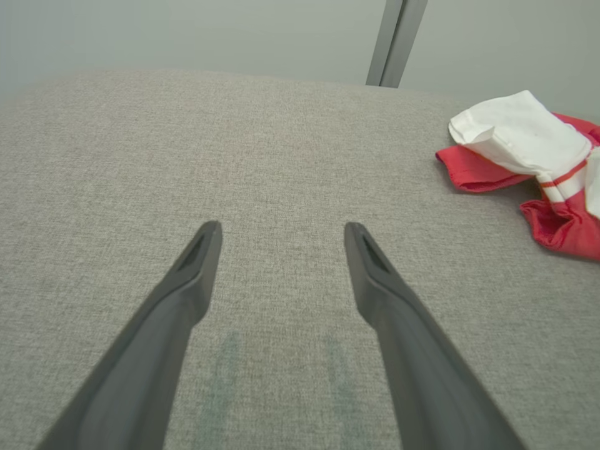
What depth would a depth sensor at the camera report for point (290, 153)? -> 9 in
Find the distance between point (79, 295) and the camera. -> 6 in
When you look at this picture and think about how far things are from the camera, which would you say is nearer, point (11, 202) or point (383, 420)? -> point (383, 420)
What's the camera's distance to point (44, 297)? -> 6 in
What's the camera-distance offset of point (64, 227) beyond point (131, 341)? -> 4 in
